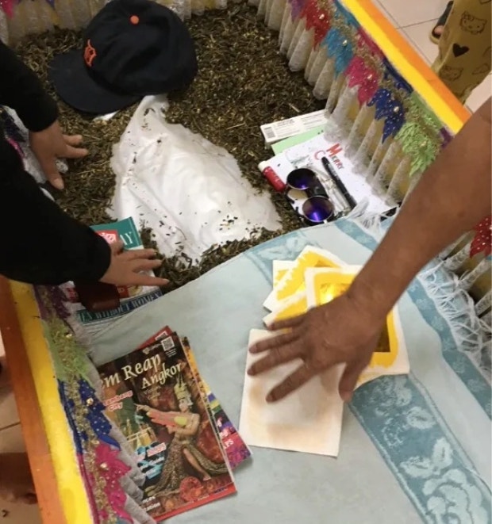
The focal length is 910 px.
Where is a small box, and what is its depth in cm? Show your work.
Location: (292, 126)
Endpoints: (263, 135), (325, 116)
Span in the image = sqrt((325 - 263)^2 + (135 - 116)^2) = 65 px
Physical span ≈ 11.5 cm
Depth = focal length * physical span / span in the image = 910 * 11.5 / 65 = 161.0 cm
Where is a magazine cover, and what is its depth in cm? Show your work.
Location: (167, 426)
Endpoints: (138, 349), (195, 506)
Span in the image = sqrt((195 - 138)^2 + (506 - 349)^2) = 167 px
Physical span ≈ 23.4 cm
Depth = focal length * physical span / span in the image = 910 * 23.4 / 167 = 127.5 cm
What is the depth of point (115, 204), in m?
1.514
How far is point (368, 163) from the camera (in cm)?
153.5
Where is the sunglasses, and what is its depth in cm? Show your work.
Location: (313, 195)
Endpoints: (294, 169), (325, 220)
Span in the image = sqrt((325 - 294)^2 + (220 - 169)^2) = 60 px
Physical span ≈ 10.0 cm
Depth = focal length * physical span / span in the image = 910 * 10.0 / 60 = 151.7 cm
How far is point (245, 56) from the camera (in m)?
1.687
